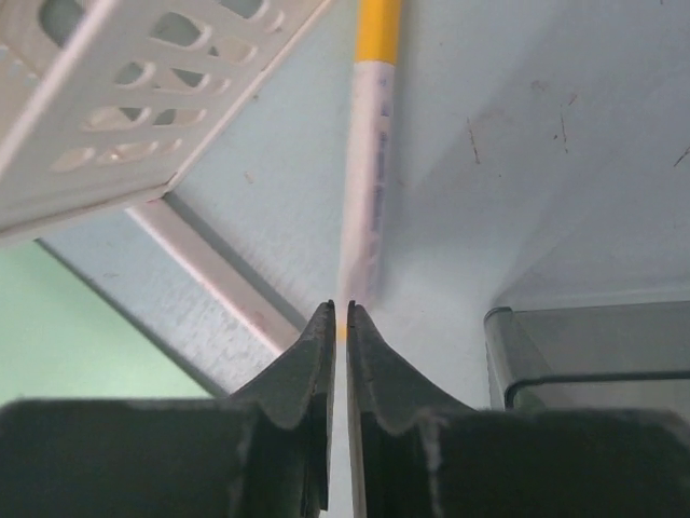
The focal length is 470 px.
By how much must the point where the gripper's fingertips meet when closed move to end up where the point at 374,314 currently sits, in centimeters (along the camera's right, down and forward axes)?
(1.3, 0.4, 2.8)

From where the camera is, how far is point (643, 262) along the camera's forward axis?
0.16 metres

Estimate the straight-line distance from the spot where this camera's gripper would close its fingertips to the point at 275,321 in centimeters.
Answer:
3.8

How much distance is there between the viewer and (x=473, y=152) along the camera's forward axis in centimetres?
15.5

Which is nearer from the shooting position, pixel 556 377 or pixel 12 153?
pixel 12 153

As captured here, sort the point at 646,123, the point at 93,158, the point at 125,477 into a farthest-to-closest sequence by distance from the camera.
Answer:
the point at 646,123 → the point at 93,158 → the point at 125,477

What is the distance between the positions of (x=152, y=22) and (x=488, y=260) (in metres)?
0.13

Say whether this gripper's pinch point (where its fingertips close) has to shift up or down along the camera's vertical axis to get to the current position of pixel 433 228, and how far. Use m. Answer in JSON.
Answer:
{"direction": "up", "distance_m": 0.028}

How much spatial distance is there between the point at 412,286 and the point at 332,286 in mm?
30

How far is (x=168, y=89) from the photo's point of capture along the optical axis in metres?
0.11

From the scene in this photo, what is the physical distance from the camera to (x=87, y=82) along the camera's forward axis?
83mm

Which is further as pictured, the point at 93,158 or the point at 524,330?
the point at 524,330

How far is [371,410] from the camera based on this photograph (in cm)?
6.8

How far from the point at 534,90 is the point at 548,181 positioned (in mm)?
30

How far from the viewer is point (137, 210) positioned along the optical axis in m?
0.17

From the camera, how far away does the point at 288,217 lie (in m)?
0.17

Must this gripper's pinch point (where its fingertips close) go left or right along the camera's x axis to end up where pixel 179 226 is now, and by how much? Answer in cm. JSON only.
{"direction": "left", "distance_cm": 6.0}

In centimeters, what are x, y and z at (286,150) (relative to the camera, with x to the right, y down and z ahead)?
(-2.1, -3.8, 16.4)

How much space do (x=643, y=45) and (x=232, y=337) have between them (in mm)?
174

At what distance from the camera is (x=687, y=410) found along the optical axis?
0.555 ft

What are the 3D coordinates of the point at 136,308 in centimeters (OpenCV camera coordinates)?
(-8.6, 2.0, 19.2)

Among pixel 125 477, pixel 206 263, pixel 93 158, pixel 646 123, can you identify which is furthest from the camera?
pixel 206 263

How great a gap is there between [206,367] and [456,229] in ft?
0.38

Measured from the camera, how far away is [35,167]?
91mm

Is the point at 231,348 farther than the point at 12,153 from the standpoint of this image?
Yes

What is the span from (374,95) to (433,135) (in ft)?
0.08

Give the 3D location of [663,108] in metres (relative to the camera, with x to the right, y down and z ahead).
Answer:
(0.099, -0.047, 0.143)
